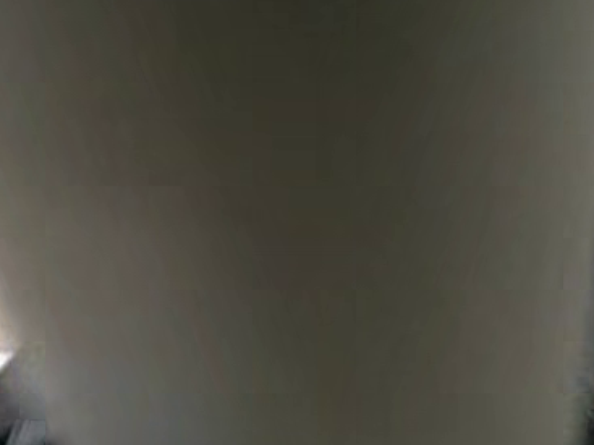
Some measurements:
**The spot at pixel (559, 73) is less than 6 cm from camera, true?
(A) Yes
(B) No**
(A) Yes

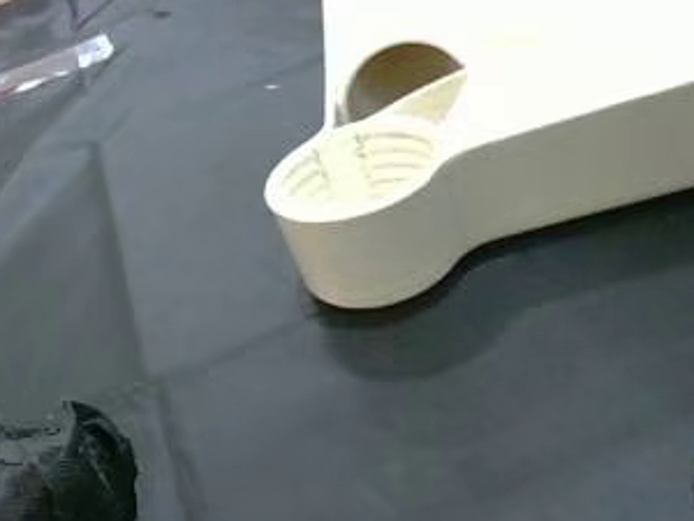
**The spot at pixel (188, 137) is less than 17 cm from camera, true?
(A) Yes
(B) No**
(B) No

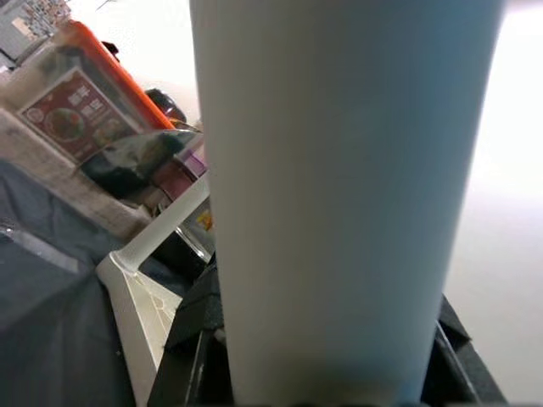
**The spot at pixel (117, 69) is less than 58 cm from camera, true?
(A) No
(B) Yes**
(A) No

